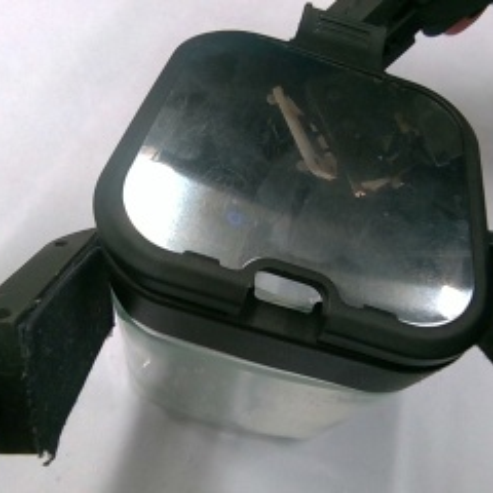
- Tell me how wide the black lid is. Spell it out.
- seventy millimetres
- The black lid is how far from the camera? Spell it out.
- eighty-three millimetres
